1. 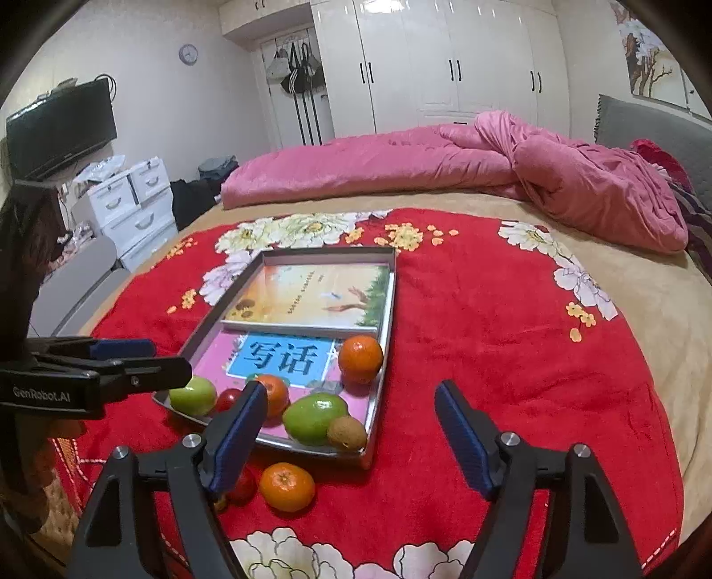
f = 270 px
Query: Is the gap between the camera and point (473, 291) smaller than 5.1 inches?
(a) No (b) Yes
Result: (a)
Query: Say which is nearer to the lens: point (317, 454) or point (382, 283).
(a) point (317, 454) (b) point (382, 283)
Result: (a)
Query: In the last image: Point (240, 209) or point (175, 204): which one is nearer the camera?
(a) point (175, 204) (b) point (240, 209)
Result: (b)
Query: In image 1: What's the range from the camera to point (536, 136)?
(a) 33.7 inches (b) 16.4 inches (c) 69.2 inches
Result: (b)
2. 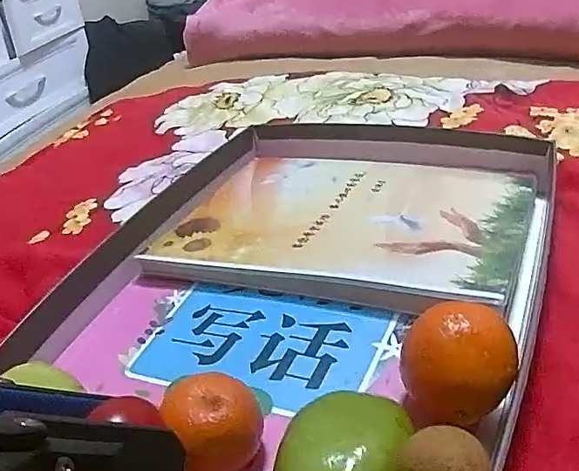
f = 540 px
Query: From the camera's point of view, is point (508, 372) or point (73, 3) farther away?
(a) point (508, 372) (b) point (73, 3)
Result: (b)
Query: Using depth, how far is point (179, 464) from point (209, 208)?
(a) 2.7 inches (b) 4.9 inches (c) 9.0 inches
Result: (c)
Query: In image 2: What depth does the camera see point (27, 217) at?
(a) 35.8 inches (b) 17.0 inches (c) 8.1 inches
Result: (b)
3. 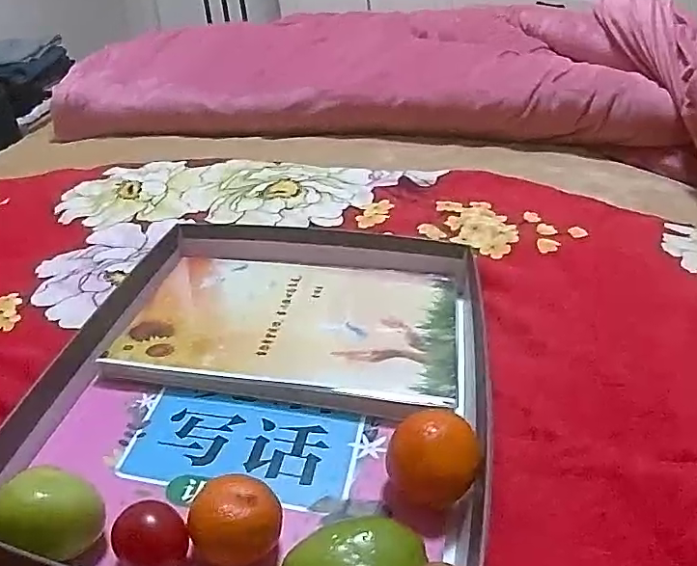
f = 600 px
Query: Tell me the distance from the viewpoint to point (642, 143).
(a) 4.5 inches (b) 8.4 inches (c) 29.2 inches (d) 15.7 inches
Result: (c)
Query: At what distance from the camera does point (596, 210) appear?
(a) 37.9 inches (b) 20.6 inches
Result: (b)
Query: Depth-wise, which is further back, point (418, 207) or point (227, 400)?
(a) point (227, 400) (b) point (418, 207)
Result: (b)
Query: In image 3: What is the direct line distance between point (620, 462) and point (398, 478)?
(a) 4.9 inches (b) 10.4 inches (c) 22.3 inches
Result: (a)
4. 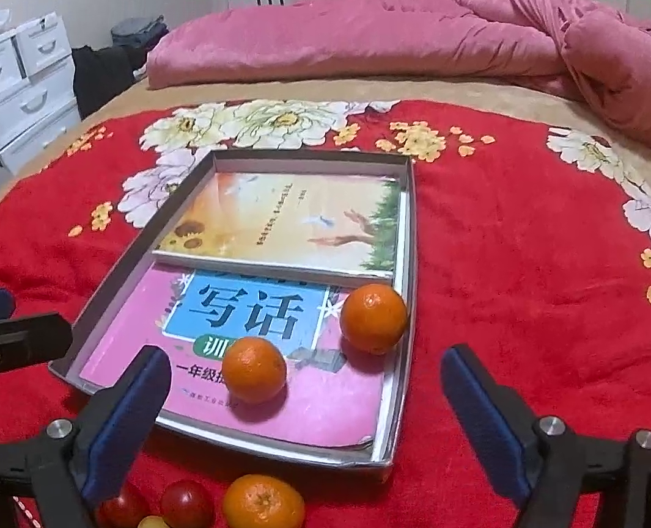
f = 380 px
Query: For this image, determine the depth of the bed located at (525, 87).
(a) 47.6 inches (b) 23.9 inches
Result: (b)
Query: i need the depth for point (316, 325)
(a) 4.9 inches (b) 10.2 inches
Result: (b)
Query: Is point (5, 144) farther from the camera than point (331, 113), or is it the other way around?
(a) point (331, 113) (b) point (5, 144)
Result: (b)
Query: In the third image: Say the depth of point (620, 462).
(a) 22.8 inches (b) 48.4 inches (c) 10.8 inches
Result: (c)
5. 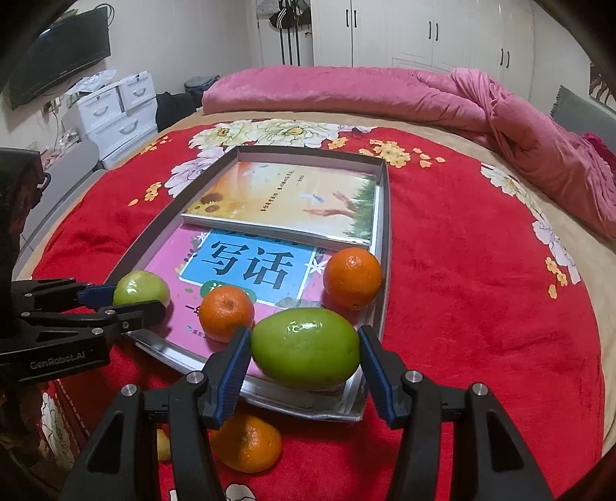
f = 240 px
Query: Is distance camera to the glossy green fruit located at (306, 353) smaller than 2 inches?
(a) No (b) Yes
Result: (a)
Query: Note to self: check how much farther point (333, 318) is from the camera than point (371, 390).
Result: 0.9 inches
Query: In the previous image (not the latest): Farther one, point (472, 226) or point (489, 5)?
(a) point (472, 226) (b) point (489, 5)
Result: (b)
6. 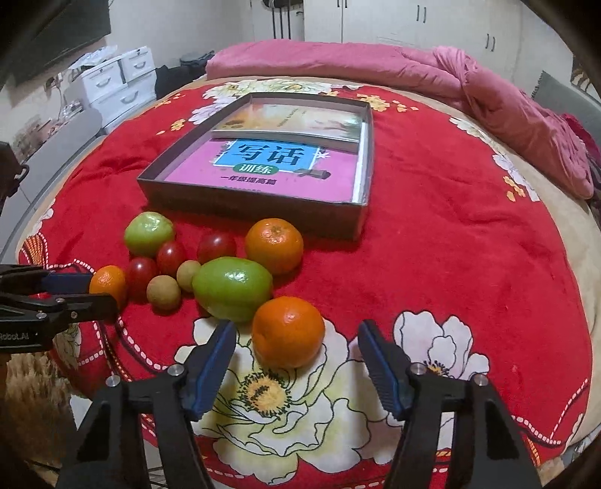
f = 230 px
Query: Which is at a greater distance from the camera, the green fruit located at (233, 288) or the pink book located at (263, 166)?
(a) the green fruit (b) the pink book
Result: (b)
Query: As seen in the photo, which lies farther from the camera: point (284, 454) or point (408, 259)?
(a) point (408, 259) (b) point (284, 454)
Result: (a)
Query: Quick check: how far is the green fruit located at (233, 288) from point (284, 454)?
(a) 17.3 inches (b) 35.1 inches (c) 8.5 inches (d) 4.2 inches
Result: (d)
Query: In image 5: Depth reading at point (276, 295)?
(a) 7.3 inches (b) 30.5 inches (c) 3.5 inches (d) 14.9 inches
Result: (a)
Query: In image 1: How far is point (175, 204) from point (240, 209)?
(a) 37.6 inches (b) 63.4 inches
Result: (a)
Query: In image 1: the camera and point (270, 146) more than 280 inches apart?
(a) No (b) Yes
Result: (a)
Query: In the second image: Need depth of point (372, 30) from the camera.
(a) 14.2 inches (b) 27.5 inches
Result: (b)
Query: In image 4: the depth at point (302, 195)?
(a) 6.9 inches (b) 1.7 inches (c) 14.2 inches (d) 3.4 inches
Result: (c)
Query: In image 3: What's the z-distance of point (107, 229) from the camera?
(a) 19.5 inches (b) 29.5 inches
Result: (a)
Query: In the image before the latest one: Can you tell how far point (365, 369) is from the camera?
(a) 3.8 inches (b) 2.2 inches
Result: (a)
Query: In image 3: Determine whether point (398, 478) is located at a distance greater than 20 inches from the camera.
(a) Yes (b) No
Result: (b)
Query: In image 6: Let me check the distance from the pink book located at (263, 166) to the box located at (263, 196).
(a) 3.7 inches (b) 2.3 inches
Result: (a)
